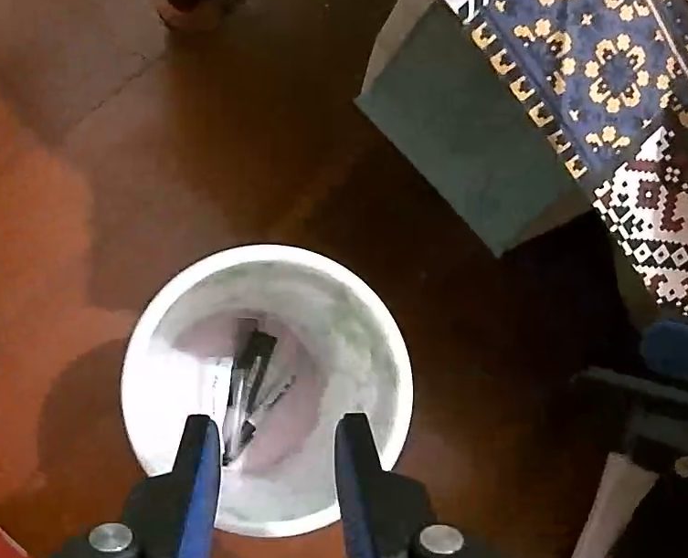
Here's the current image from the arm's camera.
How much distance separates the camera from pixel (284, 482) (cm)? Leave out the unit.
43.9
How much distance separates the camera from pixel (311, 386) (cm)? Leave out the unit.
50.0
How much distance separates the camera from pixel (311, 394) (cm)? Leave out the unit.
49.9
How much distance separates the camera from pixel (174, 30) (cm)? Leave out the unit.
58.0
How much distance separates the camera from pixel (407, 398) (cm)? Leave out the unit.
36.3
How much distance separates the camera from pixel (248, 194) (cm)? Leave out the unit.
56.8
